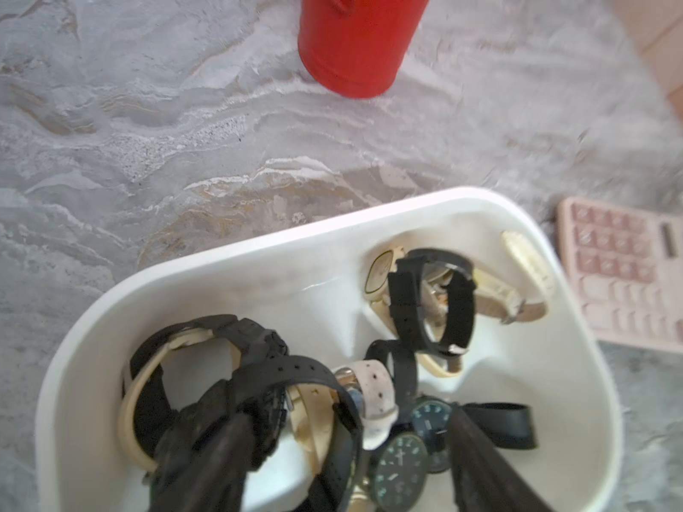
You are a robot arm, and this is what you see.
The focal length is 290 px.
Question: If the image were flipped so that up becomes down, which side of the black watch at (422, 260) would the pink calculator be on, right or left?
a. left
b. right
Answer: b

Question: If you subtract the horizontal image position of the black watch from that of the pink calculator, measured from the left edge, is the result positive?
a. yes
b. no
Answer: a

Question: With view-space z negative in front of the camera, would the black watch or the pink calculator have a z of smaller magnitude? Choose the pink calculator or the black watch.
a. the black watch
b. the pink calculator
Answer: a

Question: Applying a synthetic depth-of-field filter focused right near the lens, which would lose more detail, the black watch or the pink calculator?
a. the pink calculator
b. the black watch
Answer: a

